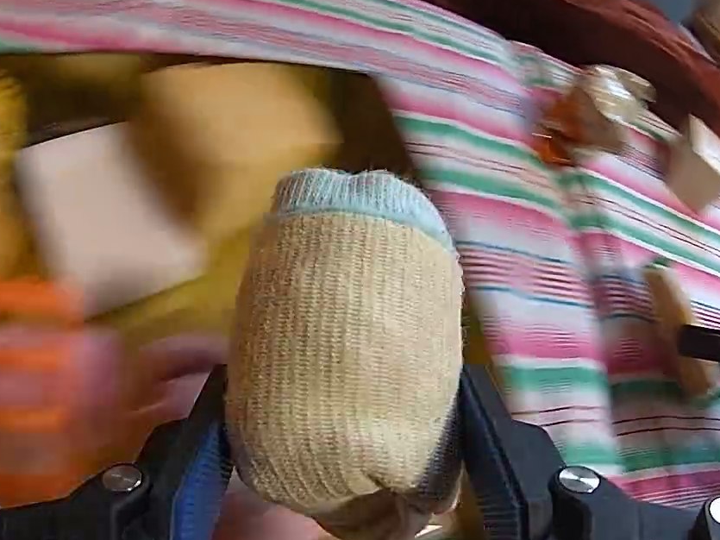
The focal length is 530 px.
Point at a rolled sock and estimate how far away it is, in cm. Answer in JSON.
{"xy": [347, 348], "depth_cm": 9.4}
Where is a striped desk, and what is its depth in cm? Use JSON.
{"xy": [661, 236], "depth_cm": 37.8}
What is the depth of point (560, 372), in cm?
25.8
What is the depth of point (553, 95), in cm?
45.7
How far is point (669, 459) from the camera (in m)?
0.24
